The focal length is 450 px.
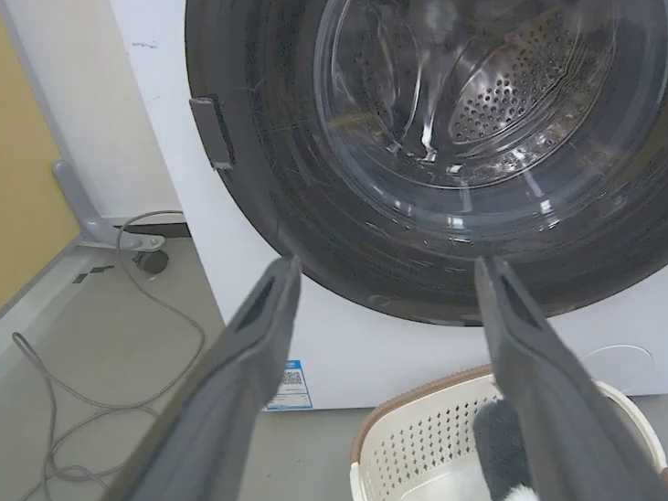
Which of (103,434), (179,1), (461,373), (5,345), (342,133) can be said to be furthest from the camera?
(5,345)

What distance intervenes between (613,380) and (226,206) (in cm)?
54.8

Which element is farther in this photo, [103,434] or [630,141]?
[103,434]

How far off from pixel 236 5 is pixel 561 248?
36.7 centimetres

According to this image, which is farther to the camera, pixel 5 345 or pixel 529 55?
pixel 5 345

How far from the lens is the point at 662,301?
483 mm

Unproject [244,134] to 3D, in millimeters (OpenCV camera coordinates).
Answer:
(-77, -100, 399)

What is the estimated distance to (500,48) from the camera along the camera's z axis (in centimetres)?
39.7

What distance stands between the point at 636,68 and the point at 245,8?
34.0 cm

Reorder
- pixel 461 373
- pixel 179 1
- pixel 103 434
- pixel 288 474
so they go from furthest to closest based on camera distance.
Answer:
pixel 103 434 > pixel 288 474 > pixel 461 373 > pixel 179 1

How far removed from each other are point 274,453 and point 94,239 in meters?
0.74

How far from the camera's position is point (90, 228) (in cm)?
111.4

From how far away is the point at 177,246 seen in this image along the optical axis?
114.7 cm

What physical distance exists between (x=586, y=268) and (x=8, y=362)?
3.348 feet

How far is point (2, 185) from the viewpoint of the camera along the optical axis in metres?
0.92

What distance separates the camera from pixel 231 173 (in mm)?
415

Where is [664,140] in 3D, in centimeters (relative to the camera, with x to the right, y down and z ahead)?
(29.7, -10.0, 36.3)

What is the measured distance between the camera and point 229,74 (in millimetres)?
372

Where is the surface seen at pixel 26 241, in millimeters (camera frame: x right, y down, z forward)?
(-616, -18, 975)

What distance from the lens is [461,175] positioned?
471 millimetres

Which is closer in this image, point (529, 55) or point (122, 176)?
point (529, 55)

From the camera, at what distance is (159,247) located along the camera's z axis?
109.3 cm

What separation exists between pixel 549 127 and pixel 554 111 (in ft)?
0.05
